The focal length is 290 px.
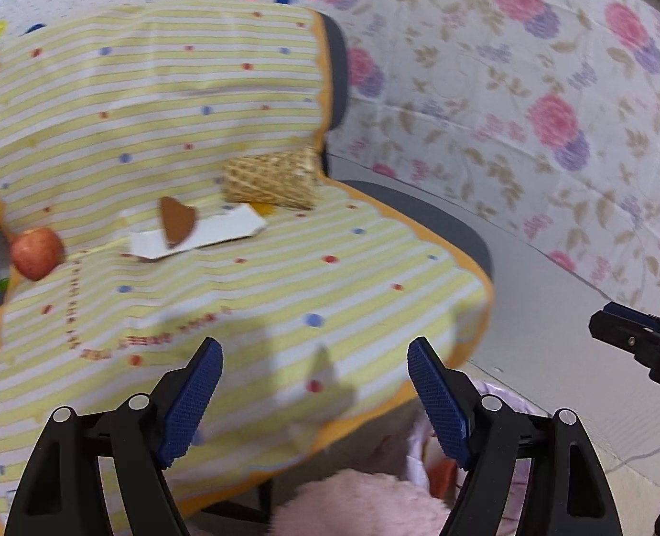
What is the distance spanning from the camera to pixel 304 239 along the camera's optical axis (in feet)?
1.176

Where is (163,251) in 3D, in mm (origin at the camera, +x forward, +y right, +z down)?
(286, -182, -17)

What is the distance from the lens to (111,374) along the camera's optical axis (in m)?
0.164

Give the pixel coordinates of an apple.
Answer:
[36,254]

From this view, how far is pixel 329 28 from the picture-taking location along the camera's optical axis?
42.1cm

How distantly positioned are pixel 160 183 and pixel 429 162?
22.52 inches

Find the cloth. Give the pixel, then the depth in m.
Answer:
[225, 303], 0.242 m

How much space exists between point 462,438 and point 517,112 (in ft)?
2.080

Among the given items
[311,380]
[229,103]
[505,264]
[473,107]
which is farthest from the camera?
[505,264]

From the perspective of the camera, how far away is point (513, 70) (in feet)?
1.341

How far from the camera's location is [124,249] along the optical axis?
32.0 cm

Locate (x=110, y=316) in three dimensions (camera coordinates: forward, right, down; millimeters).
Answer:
(206, -193, 44)

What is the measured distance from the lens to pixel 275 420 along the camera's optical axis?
18.4cm

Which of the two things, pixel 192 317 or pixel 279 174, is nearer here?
pixel 192 317

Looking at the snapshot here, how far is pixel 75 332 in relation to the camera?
0.189 m

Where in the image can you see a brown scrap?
[177, 220]

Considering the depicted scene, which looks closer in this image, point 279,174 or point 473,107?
point 279,174

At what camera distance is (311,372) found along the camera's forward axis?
8.28 inches

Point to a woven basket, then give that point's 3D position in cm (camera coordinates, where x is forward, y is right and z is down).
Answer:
(270, 179), at (39.2, -8.2, -12.4)

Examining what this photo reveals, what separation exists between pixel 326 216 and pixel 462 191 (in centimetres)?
38.6

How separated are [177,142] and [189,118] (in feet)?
0.128
